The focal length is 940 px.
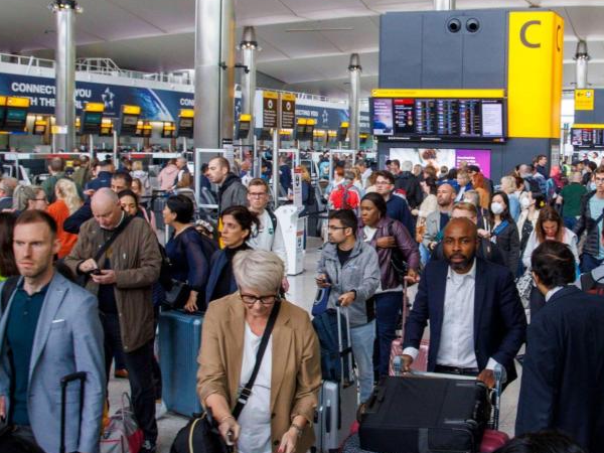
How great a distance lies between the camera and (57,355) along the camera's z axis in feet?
12.0

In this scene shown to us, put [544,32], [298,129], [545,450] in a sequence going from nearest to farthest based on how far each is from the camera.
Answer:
[545,450]
[544,32]
[298,129]

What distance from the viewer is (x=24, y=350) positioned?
3.72 m

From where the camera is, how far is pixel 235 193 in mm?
9837

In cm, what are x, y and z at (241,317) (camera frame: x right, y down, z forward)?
(-22, 34, 357)

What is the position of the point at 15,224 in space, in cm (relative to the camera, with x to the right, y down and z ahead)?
(-110, 0, 383)

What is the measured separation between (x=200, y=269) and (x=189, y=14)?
34456 mm

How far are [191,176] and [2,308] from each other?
11441 mm

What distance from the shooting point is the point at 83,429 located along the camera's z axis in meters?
3.60

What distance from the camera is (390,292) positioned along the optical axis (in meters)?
6.19

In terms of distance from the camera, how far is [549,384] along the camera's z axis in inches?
135

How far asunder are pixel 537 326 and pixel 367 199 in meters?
3.19

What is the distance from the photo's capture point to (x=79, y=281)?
5688 millimetres

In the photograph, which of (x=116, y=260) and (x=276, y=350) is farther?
(x=116, y=260)

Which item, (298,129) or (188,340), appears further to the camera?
(298,129)

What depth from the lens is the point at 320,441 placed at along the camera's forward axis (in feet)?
18.3

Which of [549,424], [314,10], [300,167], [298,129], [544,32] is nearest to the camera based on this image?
[549,424]

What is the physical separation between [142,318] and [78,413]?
6.61ft

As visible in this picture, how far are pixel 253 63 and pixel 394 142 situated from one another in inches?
1141

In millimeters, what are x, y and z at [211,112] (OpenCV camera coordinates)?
(-1142, -1469, 12473)

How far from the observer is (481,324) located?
14.1 ft

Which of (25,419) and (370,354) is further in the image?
(370,354)

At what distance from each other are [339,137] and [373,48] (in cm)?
489
